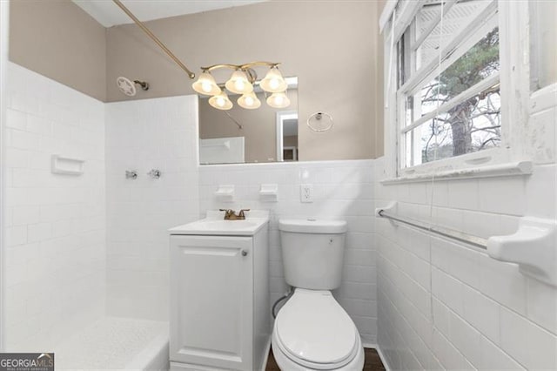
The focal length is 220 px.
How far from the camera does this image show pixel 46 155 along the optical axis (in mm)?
1384

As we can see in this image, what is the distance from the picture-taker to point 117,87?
1795 mm

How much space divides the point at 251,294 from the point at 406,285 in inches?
29.5

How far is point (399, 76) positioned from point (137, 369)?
2.10 metres

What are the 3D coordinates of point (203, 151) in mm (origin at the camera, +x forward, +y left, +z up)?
(1683, 579, 258)

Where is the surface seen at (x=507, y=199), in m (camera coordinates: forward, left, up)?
(0.49, -0.52, -0.03)

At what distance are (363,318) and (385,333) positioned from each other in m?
0.20

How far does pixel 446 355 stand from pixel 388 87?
121cm

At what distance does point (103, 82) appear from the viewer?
1.80 m

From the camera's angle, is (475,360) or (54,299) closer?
(475,360)

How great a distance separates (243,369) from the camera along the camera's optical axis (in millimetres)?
1134

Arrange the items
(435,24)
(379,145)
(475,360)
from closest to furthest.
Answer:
(475,360)
(435,24)
(379,145)

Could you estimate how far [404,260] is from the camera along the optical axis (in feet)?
3.37

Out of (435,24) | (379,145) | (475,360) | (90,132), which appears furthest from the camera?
(90,132)

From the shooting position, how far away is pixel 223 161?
5.43 ft

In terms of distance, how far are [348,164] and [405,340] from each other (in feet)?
3.27

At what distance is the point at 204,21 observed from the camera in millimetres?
1692

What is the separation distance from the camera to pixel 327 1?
1.52m

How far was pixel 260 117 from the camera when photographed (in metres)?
1.61

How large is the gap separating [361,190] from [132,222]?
1.76m

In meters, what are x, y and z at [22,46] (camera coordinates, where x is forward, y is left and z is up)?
(1.29, 1.52, 0.82)

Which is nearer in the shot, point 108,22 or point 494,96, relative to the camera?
point 494,96

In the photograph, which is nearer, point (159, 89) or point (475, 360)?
point (475, 360)
